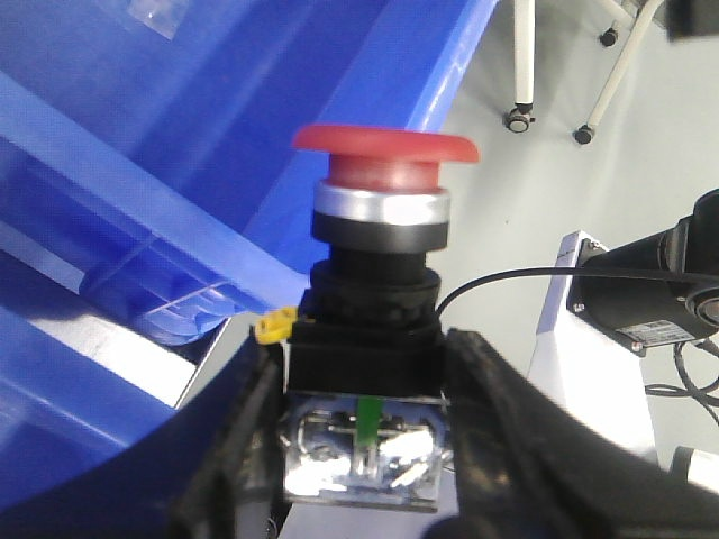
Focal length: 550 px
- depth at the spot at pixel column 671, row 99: 207.6 cm.
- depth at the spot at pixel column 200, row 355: 29.9 cm.
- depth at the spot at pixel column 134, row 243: 19.2 cm.
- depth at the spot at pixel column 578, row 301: 48.2 cm.
